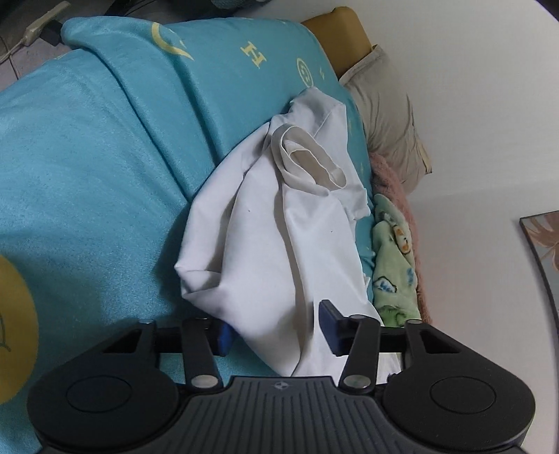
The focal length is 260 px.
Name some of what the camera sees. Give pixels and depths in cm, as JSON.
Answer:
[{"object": "white T-shirt", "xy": [265, 224], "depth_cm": 17.3}, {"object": "green patterned blanket", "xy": [391, 251], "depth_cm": 73.7}, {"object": "pink fuzzy blanket", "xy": [387, 174], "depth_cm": 94.5}, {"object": "beige pillow", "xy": [387, 115], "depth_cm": 87.0}, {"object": "turquoise bedspread", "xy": [87, 174], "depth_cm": 10.9}]

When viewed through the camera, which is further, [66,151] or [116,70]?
[116,70]

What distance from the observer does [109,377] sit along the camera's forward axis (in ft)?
0.172

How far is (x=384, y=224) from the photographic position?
79.5 cm

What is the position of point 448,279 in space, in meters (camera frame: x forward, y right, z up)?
(0.977, 0.738, -0.160)

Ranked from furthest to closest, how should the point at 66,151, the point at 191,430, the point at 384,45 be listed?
1. the point at 384,45
2. the point at 66,151
3. the point at 191,430

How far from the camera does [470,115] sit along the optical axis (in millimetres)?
908

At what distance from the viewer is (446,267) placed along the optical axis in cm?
102.3

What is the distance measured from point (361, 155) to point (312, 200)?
0.695 meters

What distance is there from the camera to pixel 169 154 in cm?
15.6

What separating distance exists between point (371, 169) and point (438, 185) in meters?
0.596

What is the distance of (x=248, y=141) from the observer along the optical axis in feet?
0.702

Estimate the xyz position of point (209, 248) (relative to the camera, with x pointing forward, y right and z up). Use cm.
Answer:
(15.1, -4.3, -0.3)

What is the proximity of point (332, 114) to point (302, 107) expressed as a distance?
42 millimetres

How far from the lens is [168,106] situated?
0.161 meters

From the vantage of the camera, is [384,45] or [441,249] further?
[441,249]

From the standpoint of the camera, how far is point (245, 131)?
0.239 m

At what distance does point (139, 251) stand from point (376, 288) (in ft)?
2.218
